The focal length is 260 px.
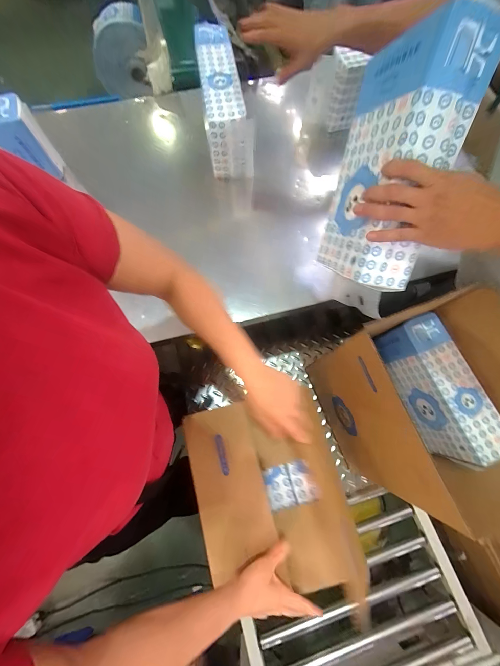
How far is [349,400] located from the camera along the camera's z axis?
624 millimetres

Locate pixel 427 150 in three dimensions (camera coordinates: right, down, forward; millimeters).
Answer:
(232, -238, 342)

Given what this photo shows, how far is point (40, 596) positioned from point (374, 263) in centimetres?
49.8

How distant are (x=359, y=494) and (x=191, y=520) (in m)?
0.961

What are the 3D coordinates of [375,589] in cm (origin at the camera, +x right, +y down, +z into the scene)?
(34.1, 70.0, 71.2)

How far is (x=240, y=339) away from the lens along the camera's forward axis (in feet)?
1.353

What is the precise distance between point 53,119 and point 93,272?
1.075m

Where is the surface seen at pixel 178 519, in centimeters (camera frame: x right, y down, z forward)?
(-36.7, 95.6, 133.9)

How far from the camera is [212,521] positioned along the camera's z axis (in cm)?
46.4

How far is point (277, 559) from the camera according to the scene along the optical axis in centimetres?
40.2

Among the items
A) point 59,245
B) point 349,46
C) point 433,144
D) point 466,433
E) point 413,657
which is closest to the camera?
point 59,245

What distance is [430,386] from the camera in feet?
1.893

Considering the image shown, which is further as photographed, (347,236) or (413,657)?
(413,657)

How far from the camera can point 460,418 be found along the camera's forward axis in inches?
21.44

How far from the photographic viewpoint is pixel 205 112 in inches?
23.37

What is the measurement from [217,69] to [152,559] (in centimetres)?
181.8

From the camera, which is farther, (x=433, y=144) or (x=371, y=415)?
(x=371, y=415)

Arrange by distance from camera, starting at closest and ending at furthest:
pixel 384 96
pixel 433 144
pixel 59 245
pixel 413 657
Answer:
pixel 59 245 < pixel 433 144 < pixel 384 96 < pixel 413 657

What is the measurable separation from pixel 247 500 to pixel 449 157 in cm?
61.3

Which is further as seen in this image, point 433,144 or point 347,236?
point 347,236

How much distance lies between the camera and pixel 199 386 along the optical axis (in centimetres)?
87.5

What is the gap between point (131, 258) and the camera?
1.068 ft

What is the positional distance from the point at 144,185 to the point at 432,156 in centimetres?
98.9
